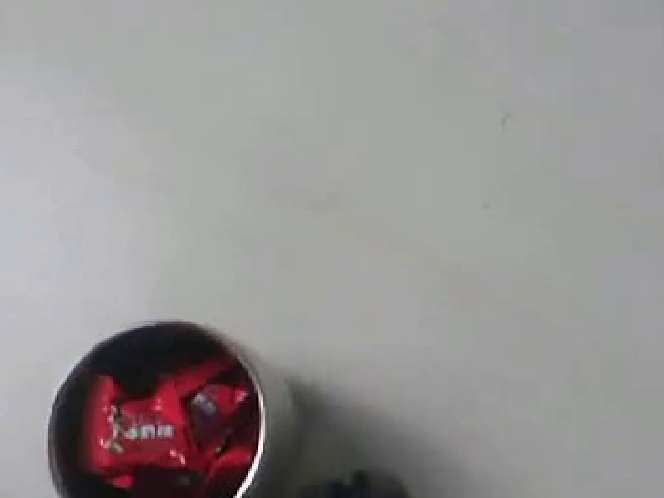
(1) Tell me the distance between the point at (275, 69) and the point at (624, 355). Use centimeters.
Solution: ~17.8 cm.
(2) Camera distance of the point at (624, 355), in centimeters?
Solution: ~34.2 cm.
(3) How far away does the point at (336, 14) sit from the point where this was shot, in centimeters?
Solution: ~39.2 cm.
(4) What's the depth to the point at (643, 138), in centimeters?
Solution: ~36.3 cm.
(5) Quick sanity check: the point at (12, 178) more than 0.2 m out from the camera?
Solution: Yep.
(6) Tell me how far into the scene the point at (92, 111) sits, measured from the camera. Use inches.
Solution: ~15.5 in.
